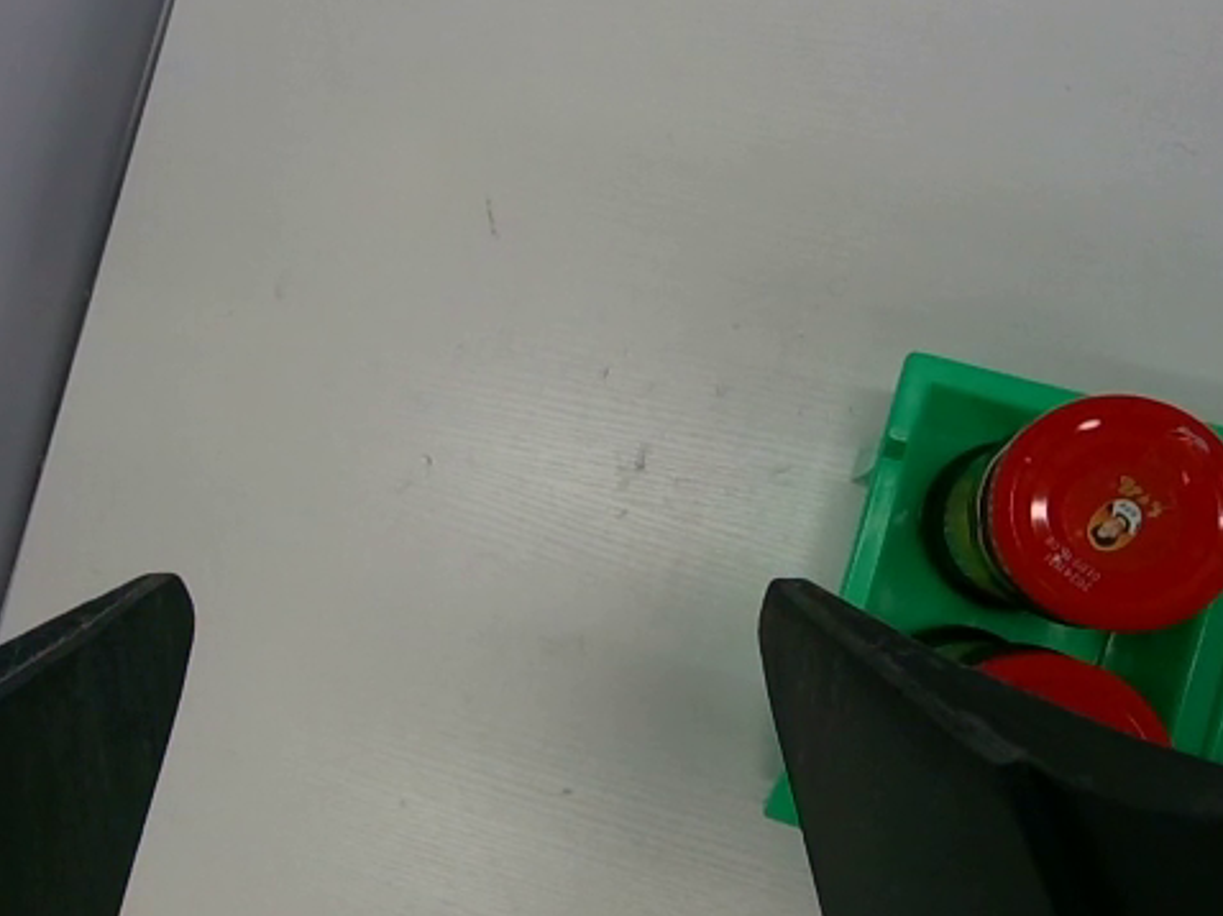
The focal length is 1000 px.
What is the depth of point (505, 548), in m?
0.45
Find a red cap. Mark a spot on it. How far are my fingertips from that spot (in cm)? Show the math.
Where the fingertips would meet: pixel (475, 596), depth ≈ 14.9 cm
Red cap: pixel (1116, 497), depth ≈ 27.3 cm
Ahead = object depth - fingertip depth = 27.3 - 14.9 = 12.4 cm
Right of the fingertips ≈ 17.2 cm
Down from the fingertips ≈ -1.3 cm
Distance = √(ahead² + right² + down²) = √(12.4² + 17.2² + (-1.3)²) = 21.2 cm
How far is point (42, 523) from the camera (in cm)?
49.9
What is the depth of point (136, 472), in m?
0.49
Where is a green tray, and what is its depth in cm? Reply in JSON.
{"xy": [950, 408], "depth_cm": 34.5}
